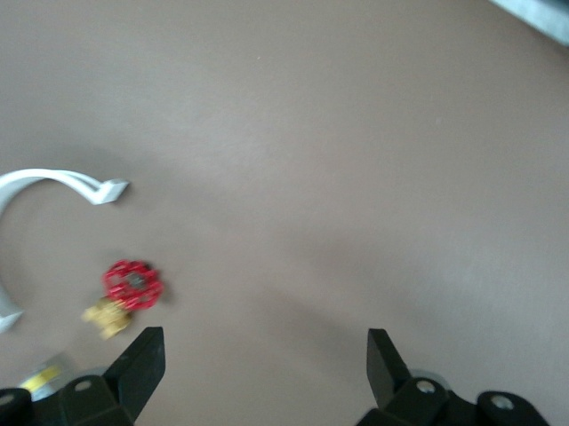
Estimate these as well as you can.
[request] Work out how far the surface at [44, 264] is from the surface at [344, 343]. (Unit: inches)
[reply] 12.1 inches
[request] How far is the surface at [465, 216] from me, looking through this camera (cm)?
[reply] 32.1 centimetres
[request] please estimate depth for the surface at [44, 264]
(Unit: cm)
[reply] 34.2 centimetres
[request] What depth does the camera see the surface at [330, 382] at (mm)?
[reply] 336 millimetres
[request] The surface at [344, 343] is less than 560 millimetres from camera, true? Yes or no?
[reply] Yes
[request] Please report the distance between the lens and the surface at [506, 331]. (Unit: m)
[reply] 0.326 metres
